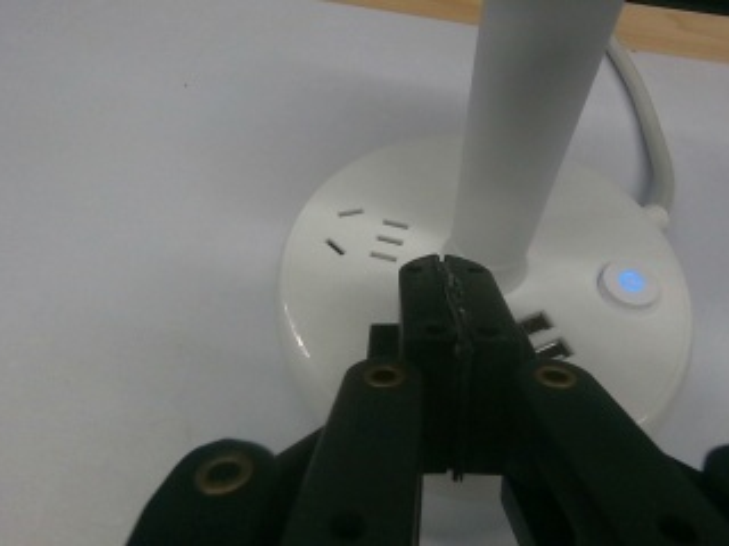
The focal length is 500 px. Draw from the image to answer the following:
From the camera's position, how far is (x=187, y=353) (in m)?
0.16

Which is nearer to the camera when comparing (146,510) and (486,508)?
(146,510)

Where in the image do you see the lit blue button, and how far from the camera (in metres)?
(629,283), 0.132 metres

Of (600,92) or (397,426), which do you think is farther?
(600,92)

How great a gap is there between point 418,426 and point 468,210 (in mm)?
69

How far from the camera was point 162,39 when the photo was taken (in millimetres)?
264

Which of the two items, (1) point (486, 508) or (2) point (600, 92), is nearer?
(1) point (486, 508)

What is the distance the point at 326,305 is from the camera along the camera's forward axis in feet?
0.43

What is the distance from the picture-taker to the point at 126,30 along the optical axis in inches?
10.61

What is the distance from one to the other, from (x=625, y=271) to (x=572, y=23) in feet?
0.27

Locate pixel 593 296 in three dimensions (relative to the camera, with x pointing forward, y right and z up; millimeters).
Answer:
(131, 62, -7)

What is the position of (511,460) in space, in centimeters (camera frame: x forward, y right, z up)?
(7.3, 2.2, -2.8)

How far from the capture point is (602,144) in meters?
0.21

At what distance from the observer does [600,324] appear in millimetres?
127

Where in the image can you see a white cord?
[645,126]

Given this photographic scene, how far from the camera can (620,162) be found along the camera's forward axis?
208mm

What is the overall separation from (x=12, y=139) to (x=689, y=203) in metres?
0.28

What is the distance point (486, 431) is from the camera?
0.08 m
